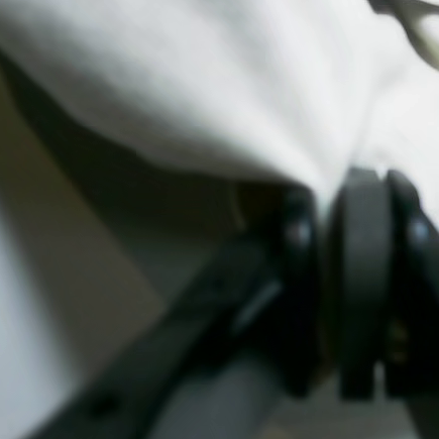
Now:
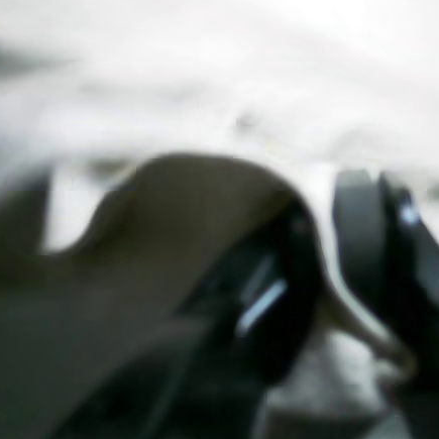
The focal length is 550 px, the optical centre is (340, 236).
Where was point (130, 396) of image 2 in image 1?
on the gripper
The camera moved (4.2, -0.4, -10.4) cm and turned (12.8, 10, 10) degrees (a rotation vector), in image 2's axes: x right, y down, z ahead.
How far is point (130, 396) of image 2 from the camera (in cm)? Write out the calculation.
In image 1: it moves with the camera, so can't triangulate
Estimated depth: about 6.5 cm
